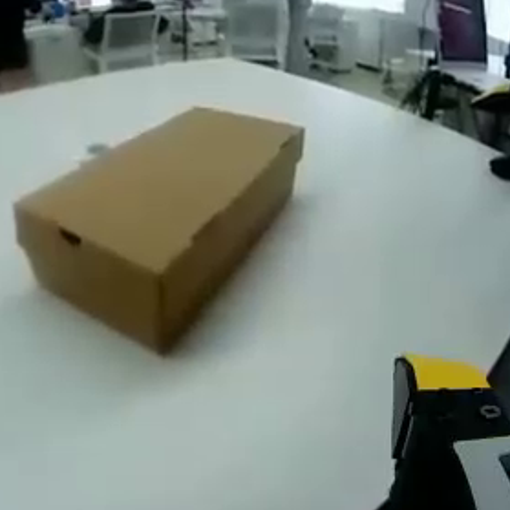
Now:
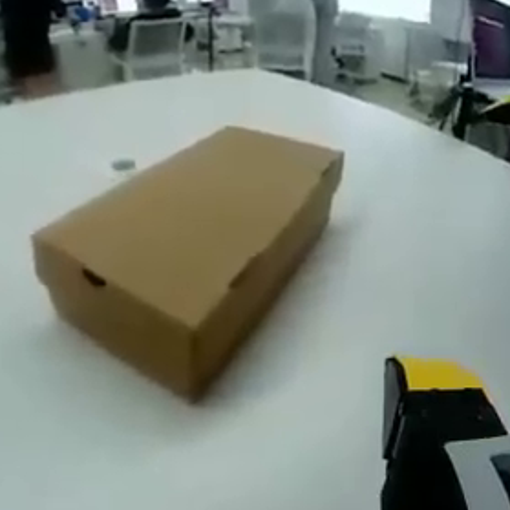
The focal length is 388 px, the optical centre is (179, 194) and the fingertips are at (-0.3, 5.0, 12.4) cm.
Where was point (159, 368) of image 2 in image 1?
[130, 322]
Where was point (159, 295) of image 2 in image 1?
[128, 247]
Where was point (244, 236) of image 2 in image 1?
[206, 197]
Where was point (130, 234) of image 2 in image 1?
[103, 199]
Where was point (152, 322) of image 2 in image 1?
[121, 272]
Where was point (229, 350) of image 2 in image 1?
[195, 304]
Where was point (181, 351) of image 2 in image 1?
[149, 299]
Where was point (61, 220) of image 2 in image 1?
[40, 189]
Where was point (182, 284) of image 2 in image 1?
[148, 237]
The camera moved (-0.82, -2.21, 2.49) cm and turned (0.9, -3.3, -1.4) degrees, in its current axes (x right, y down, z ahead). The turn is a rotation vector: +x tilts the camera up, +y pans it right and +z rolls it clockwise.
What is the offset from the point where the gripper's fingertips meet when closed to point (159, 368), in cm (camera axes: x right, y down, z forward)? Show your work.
In image 1: (130, 322)
Lens distortion: too large to triangulate
Estimated depth ≈ 25.1 cm
Right of the camera ≈ -1.3 cm
Down from the camera ≈ 12.1 cm
Offset = (right, down, depth) − fingertips = (-1.3, 12.1, 25.1) − (-0.3, 5.0, 12.4) = (-1.0, 7.1, 12.7) cm
Between the fingers? no
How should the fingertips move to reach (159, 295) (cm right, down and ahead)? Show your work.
In image 1: (128, 247)
Lens distortion: small
Without the rotation = (128, 247) rotated by (-0.9, 3.3, 1.4) degrees = (149, 252)
Parallax in y = 252 − 295 = -43 px
Pixels from centre = 252 − 194 = 58 px
Depth = (focal length × move down − pixels from centre × move ahead) ÷ parallax = (388 × (-2.21) − 58 × 2.49) ÷ (-43) = (-857.48 − 144.42) ÷ (-43) = -1001.9 ÷ (-43) = 23.3 cm
Right of the camera = (x − centre x) × depth ÷ focal length = (159 − 179) × 23.3 ÷ 388 = -1.2 cm
Down from the camera = (y − centre y) × depth ÷ focal length = (295 − 194) × 23.3 ÷ 388 = 6.1 cm
Offset = (right, down, depth) − fingertips = (-1.2, 6.1, 23.3) − (-0.3, 5.0, 12.4) = (-0.9, 1.1, 10.9) cm
Between the fingers? no
